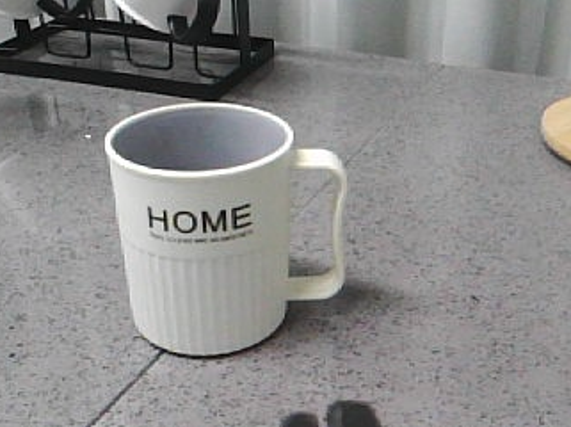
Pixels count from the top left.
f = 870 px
Between point 166,358 and point 546,258, what's closest to the camera? -> Point 166,358
Which lies at the greater depth: point 68,184 or point 557,287? -> Point 68,184
Give me the range from the camera to point 321,298. (in centimetres) Roughly is fine. -> 43 cm
what's the real distance point 557,287 to point 166,358
(in centimetres) Roughly is fine. -> 21 cm
Estimate how far from the lens point 338,351 is. (in centimetres) Roughly is fine. -> 41 cm
Report the point-to-point distance between point 546,258 and point 68,184. (in centimetres) Roughly is fine. -> 30 cm
